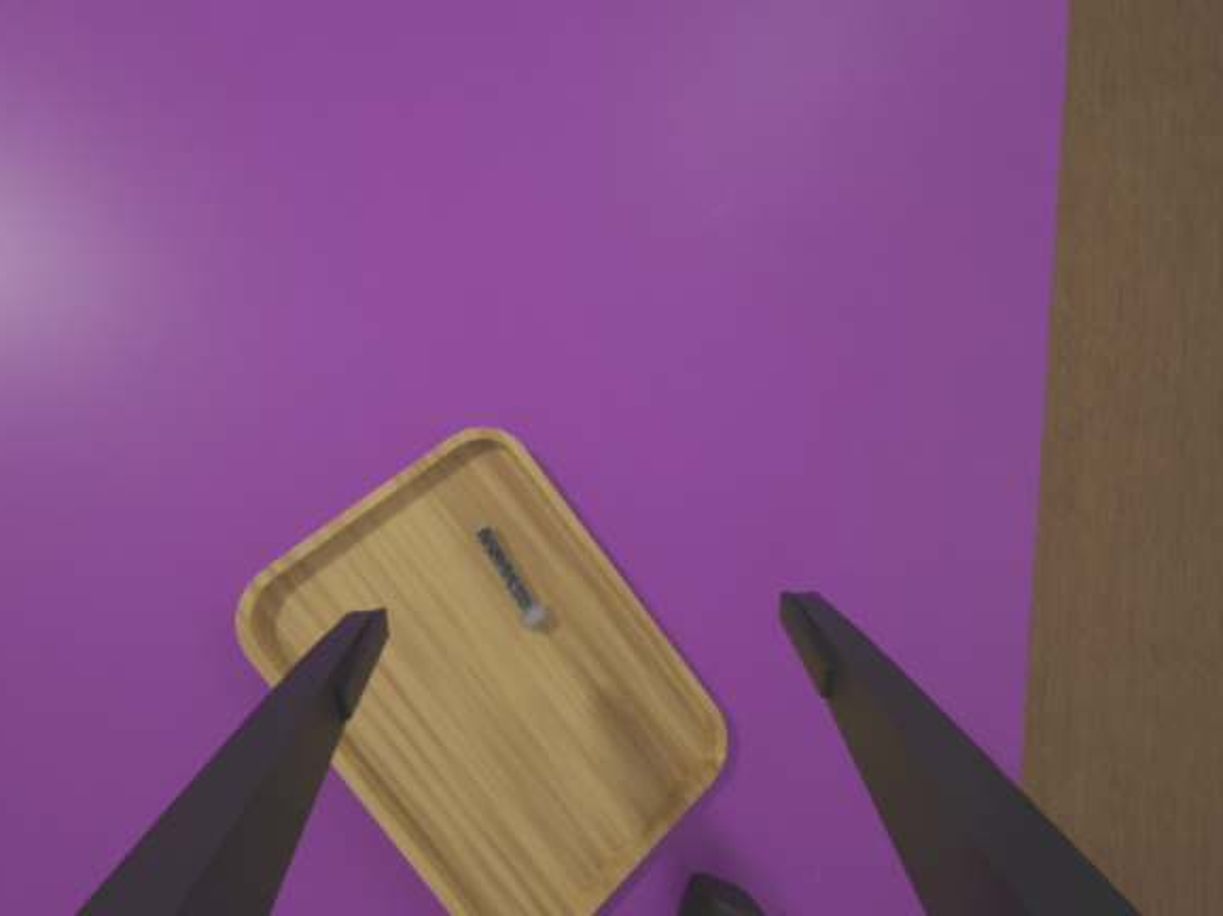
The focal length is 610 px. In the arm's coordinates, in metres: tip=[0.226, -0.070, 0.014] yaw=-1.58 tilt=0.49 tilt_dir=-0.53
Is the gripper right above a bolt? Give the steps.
Bolt: at (511, 579)
Spot straight below the gripper: (519, 569)
Gap right in the picture ≈ -0.004 m
Gap up in the picture ≈ -0.003 m
Picture right, in the arm's axes = (cos(yaw), sin(yaw)) = (cos(-1.58), sin(-1.58)) = (-0.009, -1.000)
Picture up, in the arm's axes = (-sin(yaw), cos(yaw)) = (1.000, -0.009)
Move = gap right × picture right + gap up × picture up = -0.004 × (-0.009, -1.000) + (-0.003) × (1.000, -0.009) = (-0.003, 0.004) m
Target = tip + move = (0.226, -0.070) + (-0.003, 0.004) = (0.223, -0.066) m
Distance to move = √((-0.003)² + 0.004²) = 0.005 m
Lined up (within 0.02 m)? 0.005 < 0.02, so yes
